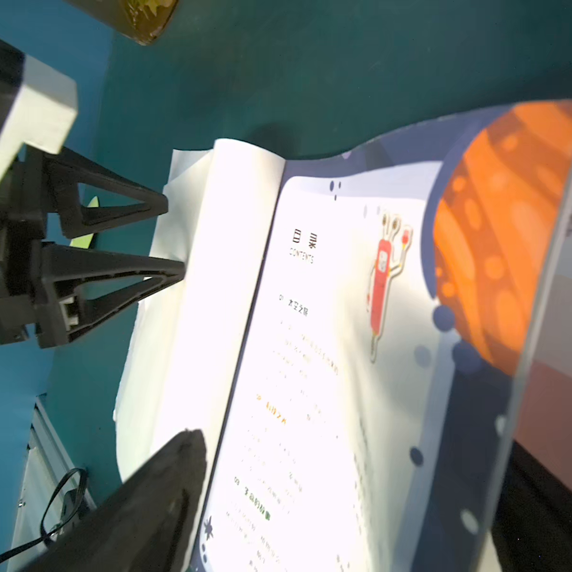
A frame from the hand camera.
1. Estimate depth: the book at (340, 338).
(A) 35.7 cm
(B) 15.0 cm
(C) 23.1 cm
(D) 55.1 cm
B
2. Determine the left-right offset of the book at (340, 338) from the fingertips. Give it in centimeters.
right: 0.3 cm
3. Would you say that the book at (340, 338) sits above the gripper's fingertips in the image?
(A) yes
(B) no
A
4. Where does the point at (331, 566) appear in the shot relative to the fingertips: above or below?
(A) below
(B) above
A
